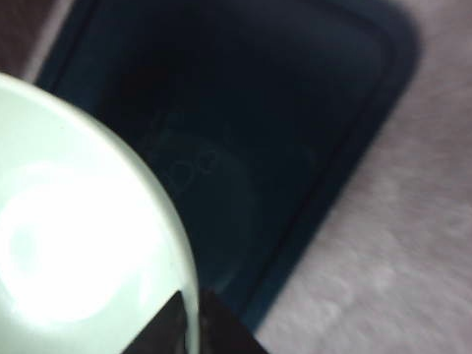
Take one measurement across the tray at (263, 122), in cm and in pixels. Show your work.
Actual size ≈ 15.8 cm
Edges: (71, 11), (347, 180)
Size in the image = sqrt((347 - 71)^2 + (180 - 11)^2) = 324 px
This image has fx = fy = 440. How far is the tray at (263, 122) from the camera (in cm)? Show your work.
Depth = focal length * actual size / size in the image = 440 * 15.8 / 324 = 21.5 cm
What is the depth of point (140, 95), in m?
0.219
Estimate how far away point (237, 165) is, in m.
0.215
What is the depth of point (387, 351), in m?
0.210
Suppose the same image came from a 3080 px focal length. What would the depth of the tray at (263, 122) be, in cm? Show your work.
Depth = focal length * actual size / size in the image = 3080 * 15.8 / 324 = 150.2 cm
